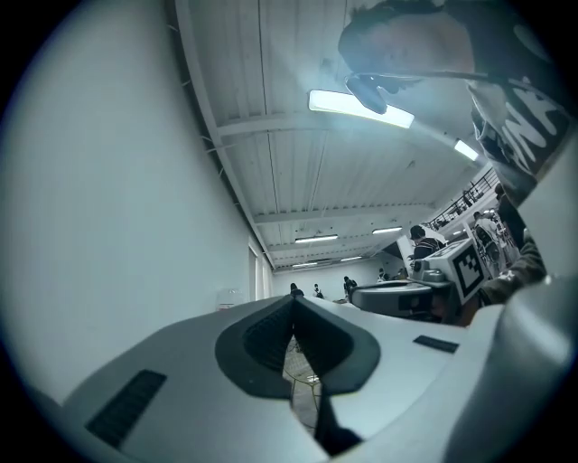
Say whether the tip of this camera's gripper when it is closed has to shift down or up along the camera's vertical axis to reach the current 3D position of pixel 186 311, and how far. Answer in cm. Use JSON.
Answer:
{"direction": "down", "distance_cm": 52.9}

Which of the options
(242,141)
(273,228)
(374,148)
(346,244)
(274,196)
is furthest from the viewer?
(346,244)

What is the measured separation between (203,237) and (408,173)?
3.390m

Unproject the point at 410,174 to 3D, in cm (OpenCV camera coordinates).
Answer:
(232.3, -109.4, 202.1)

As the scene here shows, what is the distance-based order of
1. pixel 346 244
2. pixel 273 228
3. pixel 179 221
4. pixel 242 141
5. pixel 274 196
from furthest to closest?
pixel 346 244, pixel 273 228, pixel 274 196, pixel 242 141, pixel 179 221

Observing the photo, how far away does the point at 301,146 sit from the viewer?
60.28 inches

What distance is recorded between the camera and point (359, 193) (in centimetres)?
247.7

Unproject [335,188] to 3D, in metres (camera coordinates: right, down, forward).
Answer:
(0.792, -0.739, 2.277)

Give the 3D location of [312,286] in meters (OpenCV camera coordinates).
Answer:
(0.812, 2.112, 4.900)

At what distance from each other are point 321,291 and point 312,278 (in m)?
0.577

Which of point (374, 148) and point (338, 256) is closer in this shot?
point (374, 148)

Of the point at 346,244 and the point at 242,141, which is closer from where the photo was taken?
the point at 242,141

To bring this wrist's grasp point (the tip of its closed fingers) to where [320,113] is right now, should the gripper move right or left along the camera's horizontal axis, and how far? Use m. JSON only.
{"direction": "right", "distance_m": 0.291}

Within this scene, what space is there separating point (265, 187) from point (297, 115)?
1.162 meters

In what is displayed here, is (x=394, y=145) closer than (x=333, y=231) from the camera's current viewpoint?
Yes

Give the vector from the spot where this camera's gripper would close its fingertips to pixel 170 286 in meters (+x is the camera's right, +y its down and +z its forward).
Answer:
(-0.769, 0.300, 0.550)

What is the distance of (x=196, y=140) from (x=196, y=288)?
133.2 cm

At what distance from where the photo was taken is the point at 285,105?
42.18 inches

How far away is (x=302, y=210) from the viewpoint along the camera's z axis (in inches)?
108.32

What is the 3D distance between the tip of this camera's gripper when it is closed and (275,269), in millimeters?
5157

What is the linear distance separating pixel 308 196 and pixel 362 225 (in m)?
2.262

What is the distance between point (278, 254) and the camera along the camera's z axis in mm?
4523

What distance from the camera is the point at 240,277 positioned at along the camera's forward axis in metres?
2.035

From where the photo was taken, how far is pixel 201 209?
3.780ft

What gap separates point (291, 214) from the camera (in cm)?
273.8

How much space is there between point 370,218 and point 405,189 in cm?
115.8

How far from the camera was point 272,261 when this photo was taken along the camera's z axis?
183.13 inches
